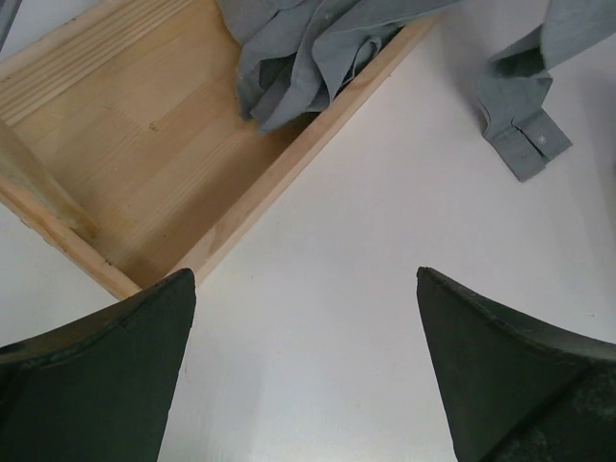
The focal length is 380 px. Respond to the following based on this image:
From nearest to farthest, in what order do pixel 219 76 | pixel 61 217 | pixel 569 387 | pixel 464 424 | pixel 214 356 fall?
1. pixel 569 387
2. pixel 464 424
3. pixel 61 217
4. pixel 214 356
5. pixel 219 76

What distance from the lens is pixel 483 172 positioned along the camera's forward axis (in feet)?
1.47

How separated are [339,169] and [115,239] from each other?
0.23 meters

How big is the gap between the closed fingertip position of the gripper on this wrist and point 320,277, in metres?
0.22

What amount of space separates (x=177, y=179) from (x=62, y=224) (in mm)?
109

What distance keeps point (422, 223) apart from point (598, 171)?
282 mm

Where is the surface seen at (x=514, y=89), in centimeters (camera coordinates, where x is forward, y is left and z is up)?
(44.1, -24.2, 16.8)

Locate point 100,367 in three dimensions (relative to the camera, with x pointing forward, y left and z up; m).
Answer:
(0.082, 0.047, -0.030)

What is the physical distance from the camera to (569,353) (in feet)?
0.22

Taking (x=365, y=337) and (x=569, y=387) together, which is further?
(x=365, y=337)

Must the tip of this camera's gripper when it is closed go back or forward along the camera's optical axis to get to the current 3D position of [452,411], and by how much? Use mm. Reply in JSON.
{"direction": "back", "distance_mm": 35}

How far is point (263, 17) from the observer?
0.37 metres

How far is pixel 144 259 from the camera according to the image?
32.8cm

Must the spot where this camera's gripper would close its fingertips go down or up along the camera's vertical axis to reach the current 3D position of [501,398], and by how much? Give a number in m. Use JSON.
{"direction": "down", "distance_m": 0.019}

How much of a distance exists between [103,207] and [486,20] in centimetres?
56.2

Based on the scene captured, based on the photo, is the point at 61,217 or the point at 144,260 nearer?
the point at 61,217

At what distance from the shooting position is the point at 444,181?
43.0 cm

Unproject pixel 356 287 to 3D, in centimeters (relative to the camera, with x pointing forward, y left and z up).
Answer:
(36.8, -4.5, -5.5)

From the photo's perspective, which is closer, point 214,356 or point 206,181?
point 214,356

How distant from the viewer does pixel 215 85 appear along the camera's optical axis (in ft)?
1.30

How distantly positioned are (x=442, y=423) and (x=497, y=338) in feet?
1.03

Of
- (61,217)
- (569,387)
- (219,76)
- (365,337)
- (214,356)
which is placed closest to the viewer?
(569,387)

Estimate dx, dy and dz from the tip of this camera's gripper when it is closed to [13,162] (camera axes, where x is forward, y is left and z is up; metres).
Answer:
(0.033, 0.144, 0.053)

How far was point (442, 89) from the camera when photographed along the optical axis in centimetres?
47.4

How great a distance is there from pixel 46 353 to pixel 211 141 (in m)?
0.33

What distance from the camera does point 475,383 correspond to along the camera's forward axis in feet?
0.32

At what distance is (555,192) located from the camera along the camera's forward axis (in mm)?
463
